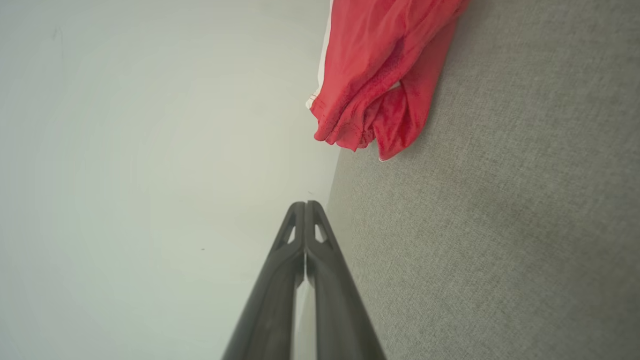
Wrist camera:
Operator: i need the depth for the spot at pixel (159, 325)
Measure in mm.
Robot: about 698 mm
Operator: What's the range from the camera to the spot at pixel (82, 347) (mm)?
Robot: about 629 mm
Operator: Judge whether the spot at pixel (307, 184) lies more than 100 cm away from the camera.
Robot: no
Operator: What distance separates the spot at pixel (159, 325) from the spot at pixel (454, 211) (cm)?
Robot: about 85.2 cm
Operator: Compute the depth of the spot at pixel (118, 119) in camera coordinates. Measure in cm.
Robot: about 53.3 cm
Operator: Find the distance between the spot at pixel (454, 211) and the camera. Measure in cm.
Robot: about 18.3 cm
